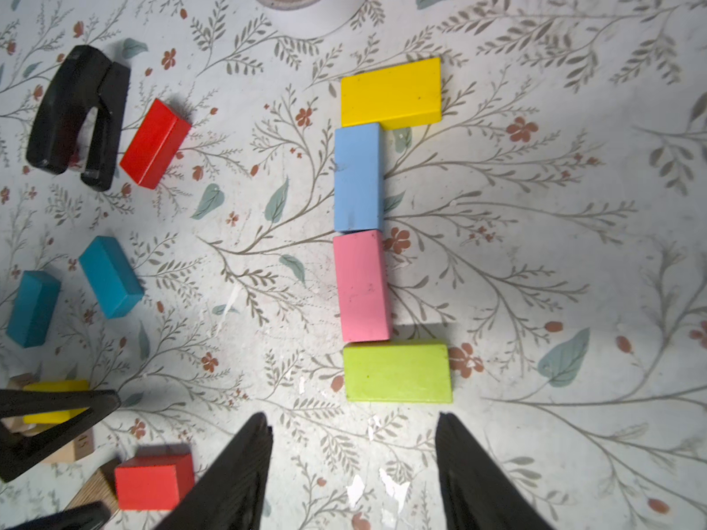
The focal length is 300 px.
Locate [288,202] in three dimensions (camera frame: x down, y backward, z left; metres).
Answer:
(-0.041, -0.211, 0.046)

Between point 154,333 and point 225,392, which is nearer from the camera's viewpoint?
point 225,392

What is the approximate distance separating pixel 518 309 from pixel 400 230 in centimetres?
7.9

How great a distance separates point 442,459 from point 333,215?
14.5 cm

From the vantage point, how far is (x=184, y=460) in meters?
0.221

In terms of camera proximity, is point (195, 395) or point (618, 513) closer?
point (618, 513)

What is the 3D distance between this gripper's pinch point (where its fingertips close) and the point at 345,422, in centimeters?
10.7

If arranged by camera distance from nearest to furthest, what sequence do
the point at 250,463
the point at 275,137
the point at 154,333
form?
1. the point at 250,463
2. the point at 275,137
3. the point at 154,333

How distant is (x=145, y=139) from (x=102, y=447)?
243 mm

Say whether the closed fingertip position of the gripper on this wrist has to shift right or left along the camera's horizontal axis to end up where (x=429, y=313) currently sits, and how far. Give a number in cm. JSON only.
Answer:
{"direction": "right", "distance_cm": 4.4}

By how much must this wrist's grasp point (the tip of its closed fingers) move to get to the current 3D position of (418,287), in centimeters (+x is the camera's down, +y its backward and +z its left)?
(-3.6, -8.6, -3.8)

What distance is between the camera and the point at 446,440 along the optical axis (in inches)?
3.42

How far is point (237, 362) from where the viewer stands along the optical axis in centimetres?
21.8

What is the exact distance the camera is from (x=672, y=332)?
0.144m

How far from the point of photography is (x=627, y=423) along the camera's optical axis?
148mm

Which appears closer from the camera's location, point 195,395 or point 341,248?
point 341,248

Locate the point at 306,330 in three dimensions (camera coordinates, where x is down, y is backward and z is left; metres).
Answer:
(0.041, -0.203, 0.032)

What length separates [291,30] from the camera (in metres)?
0.205

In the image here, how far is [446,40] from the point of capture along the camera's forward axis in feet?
0.596

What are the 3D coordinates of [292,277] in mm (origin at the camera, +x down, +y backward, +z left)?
(8, -208, 42)

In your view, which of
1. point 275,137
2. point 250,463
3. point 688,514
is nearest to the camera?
point 250,463

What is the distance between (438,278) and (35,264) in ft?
1.245

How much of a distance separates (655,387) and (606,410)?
24 millimetres

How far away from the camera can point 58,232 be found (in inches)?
11.17

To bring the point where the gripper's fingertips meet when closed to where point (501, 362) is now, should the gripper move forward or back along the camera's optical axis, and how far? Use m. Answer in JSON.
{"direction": "forward", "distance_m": 0.071}

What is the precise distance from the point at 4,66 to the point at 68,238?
0.216 metres

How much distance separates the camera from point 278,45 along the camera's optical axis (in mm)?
218
